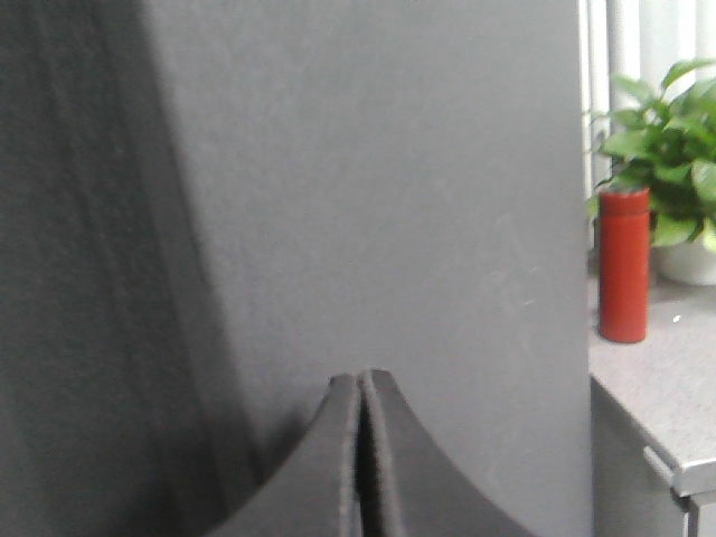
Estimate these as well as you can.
distance from the red bottle located at [623, 264] to the green plant located at [666, 145], in inches? Reply in plain English.
Answer:
distance from the red bottle located at [623, 264] to the green plant located at [666, 145] is roughly 9.5 inches
Which is the closer of the two, the green plant located at [666, 145] or the red bottle located at [623, 264]? Reply in plain English.
Answer:
Of the two, the green plant located at [666, 145] and the red bottle located at [623, 264], the one nearest the camera is the red bottle.
In terms of depth, which comes first from the camera: pixel [283, 418] or pixel [200, 251]? Reply in plain English.
Answer:
For pixel [283, 418] versus pixel [200, 251], closer to the camera is pixel [200, 251].
quick check: pixel [276, 443] or the grey tabletop located at [649, 392] closer to cam? Reply in plain English.
Answer:
Comparing pixel [276, 443] and the grey tabletop located at [649, 392], the smaller distance from the camera belongs to pixel [276, 443].
depth from camera for pixel [442, 474]
I need it in inches. Reply in plain English.
Answer:
Looking through the camera, pixel [442, 474] is about 3.0 inches away.
